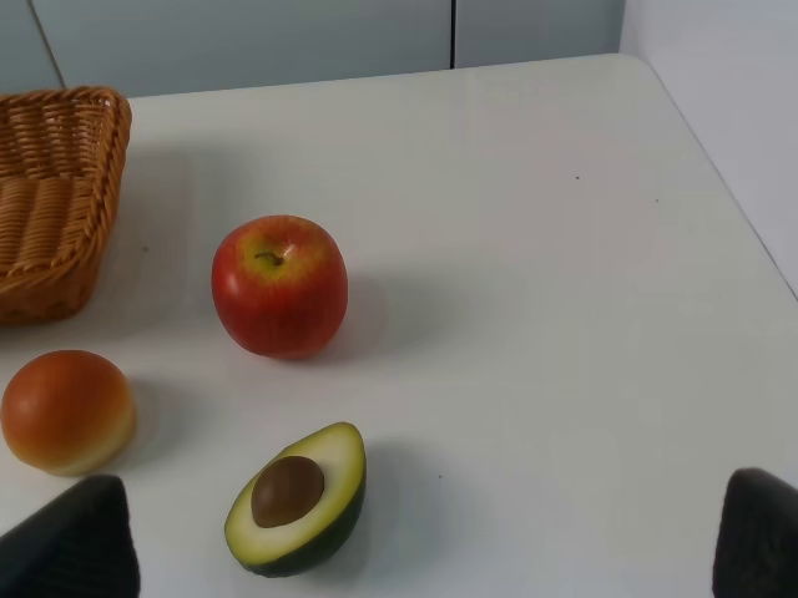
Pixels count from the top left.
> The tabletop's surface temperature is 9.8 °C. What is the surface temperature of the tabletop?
The tabletop's surface temperature is 9.8 °C.
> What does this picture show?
It shows a red apple, a halved avocado, a round golden-brown item that looks like a bun, and part of a wicker basket on a white table.
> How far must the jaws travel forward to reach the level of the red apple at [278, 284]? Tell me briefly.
Around 289 millimeters to go.
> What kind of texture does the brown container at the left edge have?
A woven wicker texture
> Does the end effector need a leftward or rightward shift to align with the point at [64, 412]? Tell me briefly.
For the point at [64, 412], it's left.
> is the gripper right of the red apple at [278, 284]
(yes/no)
Yes
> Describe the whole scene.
A white tabletop holds a red apple, half an avocado with its pit showing, and a round golden-brown item that looks like a bun. Part of a brown wicker basket is visible at the left edge, and the right side of the table is empty. Dark gripper fingers poke in at the two lower corners.
